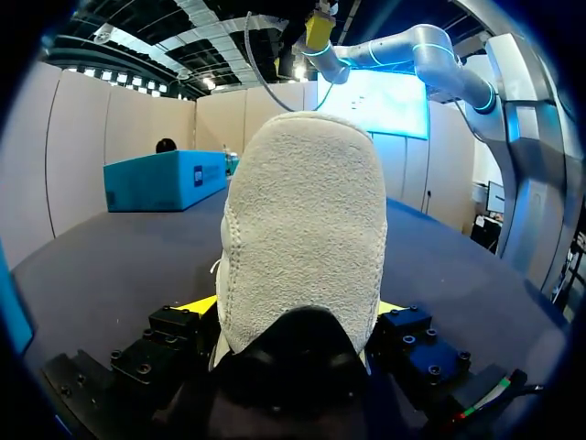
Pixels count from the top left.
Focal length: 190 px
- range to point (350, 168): 8.2 cm.
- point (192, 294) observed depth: 14.9 cm.
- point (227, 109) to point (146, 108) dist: 110.8 cm.
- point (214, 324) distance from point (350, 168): 10.8 cm.
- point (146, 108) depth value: 152.2 cm.
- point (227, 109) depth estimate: 218.4 cm.
